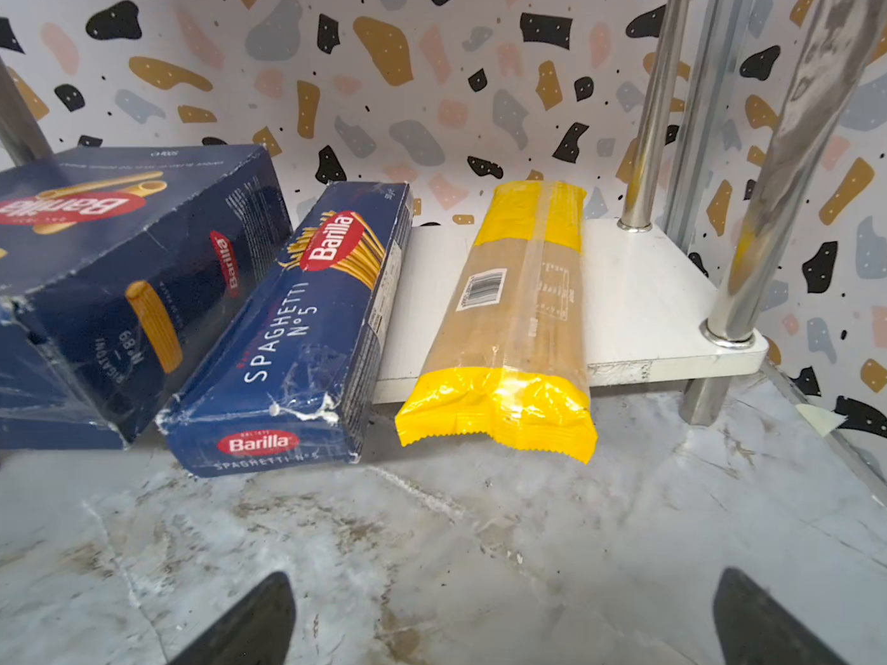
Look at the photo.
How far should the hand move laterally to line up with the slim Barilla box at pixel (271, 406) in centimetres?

Left 9.0 cm.

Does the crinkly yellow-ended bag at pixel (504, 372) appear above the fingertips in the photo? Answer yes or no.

Yes.

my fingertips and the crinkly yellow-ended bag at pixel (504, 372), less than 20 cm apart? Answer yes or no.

Yes.

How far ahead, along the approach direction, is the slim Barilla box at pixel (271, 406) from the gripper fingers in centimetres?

Roughly 7.3 cm.

